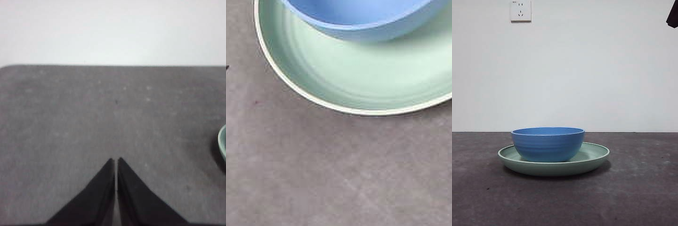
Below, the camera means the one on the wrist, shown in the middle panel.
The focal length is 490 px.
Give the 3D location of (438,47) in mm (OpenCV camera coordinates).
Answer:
(67, -44, 347)

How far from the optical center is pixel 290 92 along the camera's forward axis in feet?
1.213

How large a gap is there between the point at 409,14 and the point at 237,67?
0.155 metres

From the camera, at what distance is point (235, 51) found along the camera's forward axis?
396 mm

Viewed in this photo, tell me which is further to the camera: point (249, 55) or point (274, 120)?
point (249, 55)

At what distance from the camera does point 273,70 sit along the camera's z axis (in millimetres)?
381

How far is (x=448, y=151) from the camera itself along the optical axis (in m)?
0.321

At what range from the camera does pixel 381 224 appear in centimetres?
31.5

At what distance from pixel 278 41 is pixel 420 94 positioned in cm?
11.7

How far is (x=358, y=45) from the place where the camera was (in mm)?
367

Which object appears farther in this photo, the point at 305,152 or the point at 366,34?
the point at 305,152

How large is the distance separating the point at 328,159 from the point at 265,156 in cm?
4.8

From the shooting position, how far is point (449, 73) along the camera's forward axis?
331 millimetres

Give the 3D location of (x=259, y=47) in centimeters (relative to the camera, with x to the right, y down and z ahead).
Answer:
(-6.3, -5.2, 39.2)

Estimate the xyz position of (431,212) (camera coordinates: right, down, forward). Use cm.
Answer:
(5.8, 6.2, 30.9)

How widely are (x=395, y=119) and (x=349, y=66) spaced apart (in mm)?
54

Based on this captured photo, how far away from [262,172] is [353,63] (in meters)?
0.102

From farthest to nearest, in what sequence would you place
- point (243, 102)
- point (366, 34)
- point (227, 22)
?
1. point (227, 22)
2. point (243, 102)
3. point (366, 34)

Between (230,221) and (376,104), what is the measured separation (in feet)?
0.432

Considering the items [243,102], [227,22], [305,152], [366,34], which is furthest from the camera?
[227,22]

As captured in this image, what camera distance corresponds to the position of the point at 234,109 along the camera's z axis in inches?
14.82

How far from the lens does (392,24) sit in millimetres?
300
